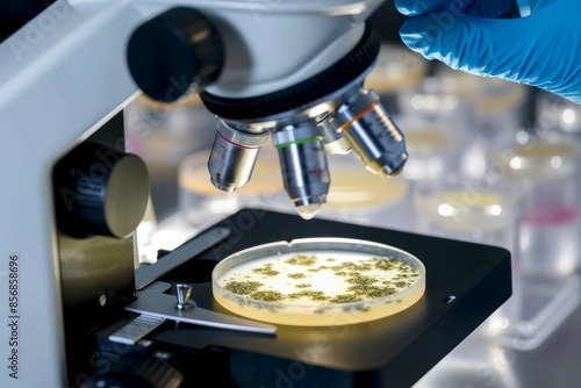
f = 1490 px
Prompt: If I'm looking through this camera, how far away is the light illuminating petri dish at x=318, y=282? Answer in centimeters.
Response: About 65.0 centimetres

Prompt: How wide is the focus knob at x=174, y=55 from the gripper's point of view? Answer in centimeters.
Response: About 3.5 centimetres

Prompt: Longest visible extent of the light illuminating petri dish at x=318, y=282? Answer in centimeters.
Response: About 9.2 centimetres

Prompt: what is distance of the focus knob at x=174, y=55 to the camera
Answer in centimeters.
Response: About 54.1 centimetres

